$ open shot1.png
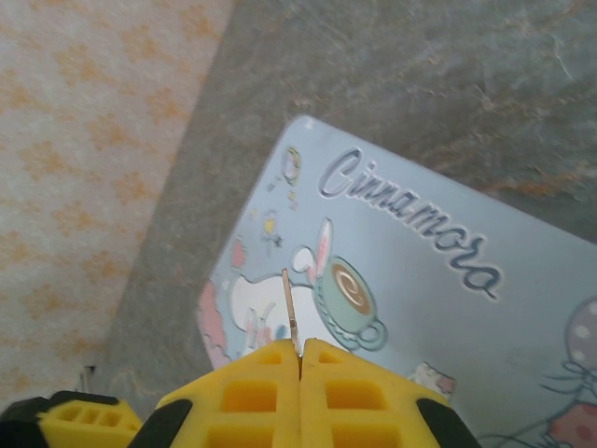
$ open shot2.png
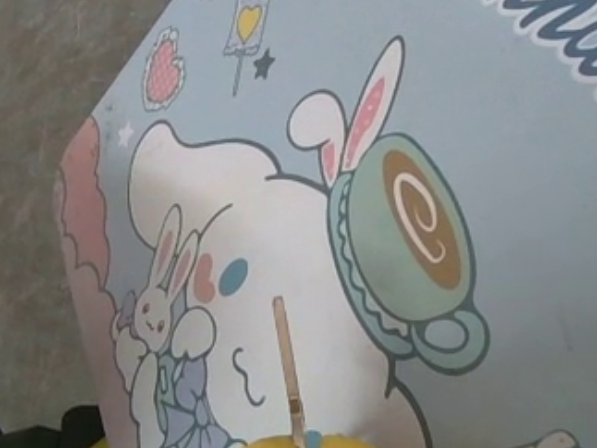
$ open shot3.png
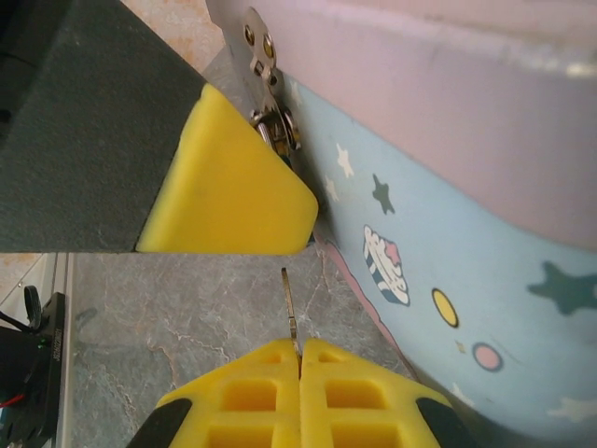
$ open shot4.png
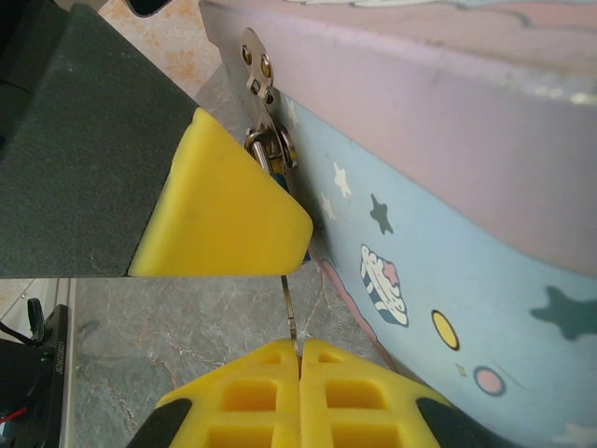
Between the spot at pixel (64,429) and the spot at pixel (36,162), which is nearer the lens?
spot at pixel (36,162)
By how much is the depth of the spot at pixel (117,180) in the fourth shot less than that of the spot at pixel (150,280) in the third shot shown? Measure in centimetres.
25.3
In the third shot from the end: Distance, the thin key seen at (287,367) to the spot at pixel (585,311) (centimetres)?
4.7
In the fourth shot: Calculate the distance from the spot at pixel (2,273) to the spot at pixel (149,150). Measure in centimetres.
3.4
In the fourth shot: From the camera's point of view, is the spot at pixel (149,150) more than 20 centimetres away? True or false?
False
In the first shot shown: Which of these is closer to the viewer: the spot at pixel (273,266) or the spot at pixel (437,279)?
spot at pixel (437,279)
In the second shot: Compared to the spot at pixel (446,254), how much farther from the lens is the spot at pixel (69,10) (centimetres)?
28.5
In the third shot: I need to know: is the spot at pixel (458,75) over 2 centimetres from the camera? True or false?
True
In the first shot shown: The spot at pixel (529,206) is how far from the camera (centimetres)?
16.0
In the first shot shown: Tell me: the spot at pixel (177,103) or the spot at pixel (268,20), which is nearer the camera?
spot at pixel (268,20)
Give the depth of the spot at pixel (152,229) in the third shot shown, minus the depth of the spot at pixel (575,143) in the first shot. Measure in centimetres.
-8.2
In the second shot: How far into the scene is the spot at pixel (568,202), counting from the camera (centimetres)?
9.0
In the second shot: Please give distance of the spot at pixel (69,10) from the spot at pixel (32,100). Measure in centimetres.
5.3
